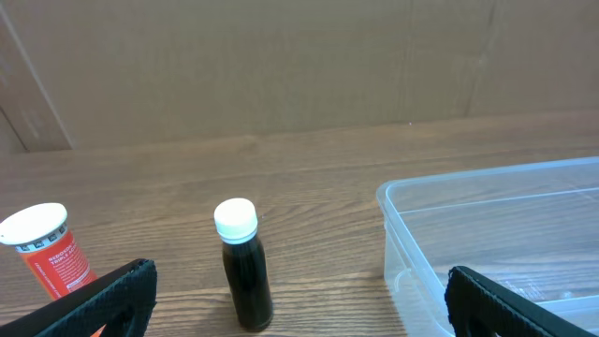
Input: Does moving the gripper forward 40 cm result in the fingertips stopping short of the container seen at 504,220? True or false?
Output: false
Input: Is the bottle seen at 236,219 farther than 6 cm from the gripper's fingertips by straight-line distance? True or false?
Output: true
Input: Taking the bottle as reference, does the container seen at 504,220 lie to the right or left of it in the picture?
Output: right
